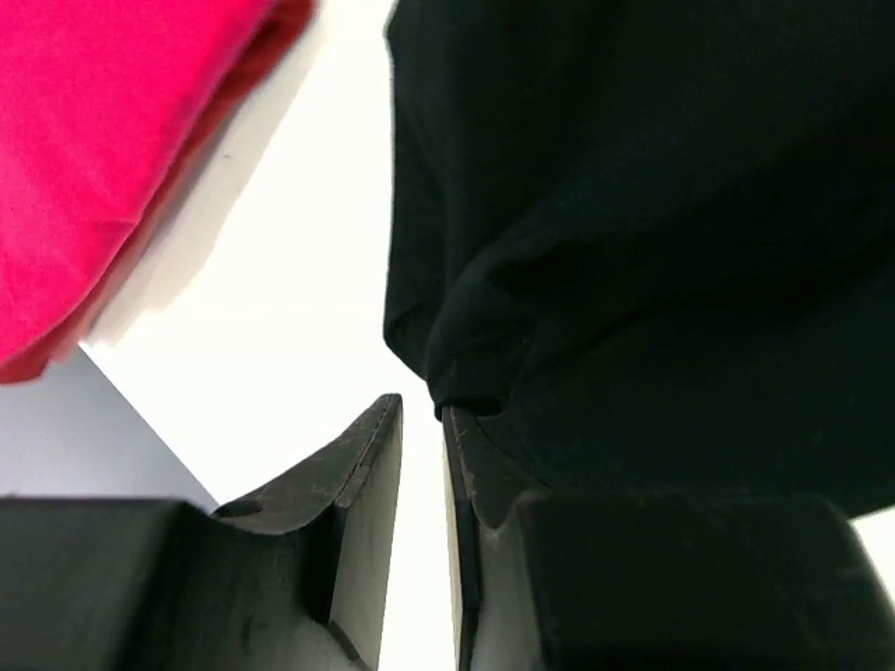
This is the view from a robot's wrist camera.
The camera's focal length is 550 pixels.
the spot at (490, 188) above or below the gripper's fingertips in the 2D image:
above
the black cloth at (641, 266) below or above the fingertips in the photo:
above
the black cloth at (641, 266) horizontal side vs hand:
right
